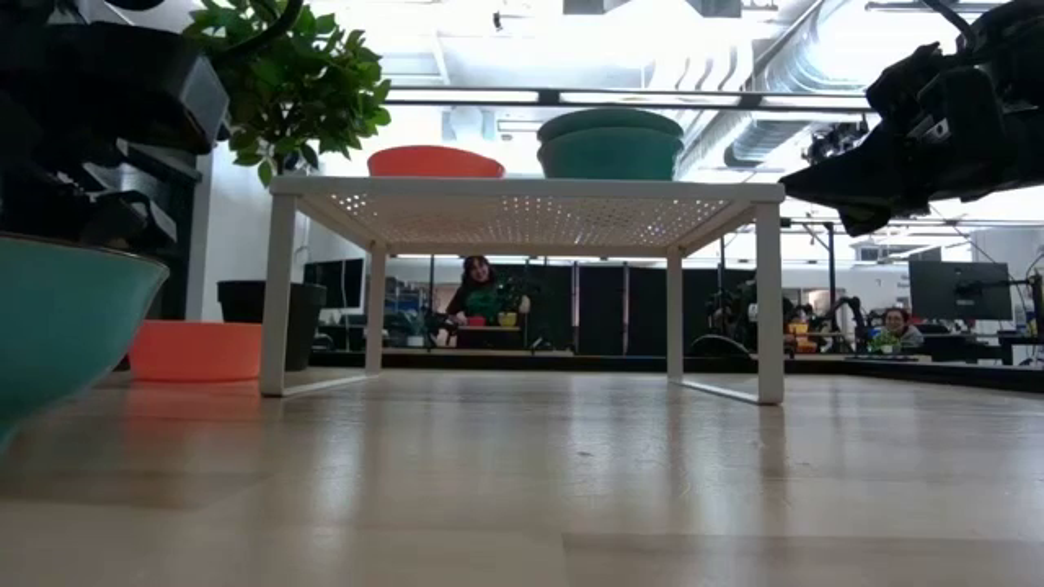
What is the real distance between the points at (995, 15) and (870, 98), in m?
0.09
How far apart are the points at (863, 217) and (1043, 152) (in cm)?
11.0
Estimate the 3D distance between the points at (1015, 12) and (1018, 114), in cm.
7.6
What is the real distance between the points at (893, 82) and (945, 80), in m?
0.10
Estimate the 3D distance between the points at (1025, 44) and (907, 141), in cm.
11.1
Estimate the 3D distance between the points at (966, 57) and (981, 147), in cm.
10.4
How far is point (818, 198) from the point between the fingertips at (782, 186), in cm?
2.8
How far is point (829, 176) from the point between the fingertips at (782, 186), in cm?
3.3
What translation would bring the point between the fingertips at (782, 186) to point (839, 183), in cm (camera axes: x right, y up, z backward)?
3.2, -0.2, 2.2
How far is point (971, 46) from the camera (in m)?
0.37
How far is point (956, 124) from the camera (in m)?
0.32
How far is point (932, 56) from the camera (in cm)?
37.2
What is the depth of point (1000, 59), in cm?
38.8
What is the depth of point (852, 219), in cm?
48.8
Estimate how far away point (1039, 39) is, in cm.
37.2
